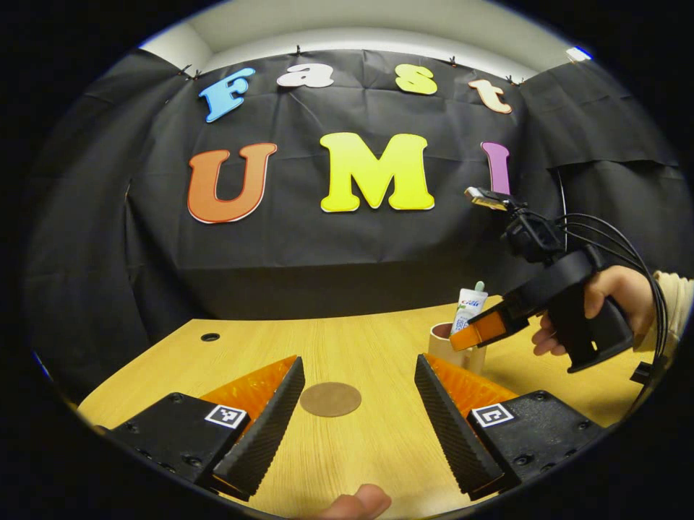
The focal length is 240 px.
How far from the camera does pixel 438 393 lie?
9.0 cm

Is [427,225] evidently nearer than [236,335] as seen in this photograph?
No

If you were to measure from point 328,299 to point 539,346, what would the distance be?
53.3cm

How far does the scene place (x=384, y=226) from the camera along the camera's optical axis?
2.152ft

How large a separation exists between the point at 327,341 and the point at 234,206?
1.588ft

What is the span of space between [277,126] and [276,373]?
2.547 feet

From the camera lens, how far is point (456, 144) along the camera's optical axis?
0.68 metres

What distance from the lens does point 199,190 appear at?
22.46 inches

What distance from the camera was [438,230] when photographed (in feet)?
2.22

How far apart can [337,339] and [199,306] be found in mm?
437

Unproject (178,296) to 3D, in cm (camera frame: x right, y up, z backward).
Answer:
(-52.1, -12.2, -56.6)

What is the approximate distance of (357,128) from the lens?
0.64 m

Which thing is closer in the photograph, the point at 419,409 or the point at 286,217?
the point at 419,409

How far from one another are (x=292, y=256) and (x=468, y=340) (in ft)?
1.62

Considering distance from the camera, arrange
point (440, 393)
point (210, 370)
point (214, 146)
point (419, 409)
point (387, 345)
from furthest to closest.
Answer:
point (214, 146)
point (387, 345)
point (210, 370)
point (419, 409)
point (440, 393)

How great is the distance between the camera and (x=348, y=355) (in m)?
0.41

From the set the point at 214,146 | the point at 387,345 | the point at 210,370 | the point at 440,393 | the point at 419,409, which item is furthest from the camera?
the point at 214,146

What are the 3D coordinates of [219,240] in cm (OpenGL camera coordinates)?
(-36.2, 6.3, -58.2)

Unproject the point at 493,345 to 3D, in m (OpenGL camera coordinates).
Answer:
(0.291, -0.195, -0.366)

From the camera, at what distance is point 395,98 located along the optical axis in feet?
2.16

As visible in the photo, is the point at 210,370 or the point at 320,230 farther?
the point at 320,230

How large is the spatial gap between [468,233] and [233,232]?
72.2cm

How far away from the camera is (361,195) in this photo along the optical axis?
0.65m
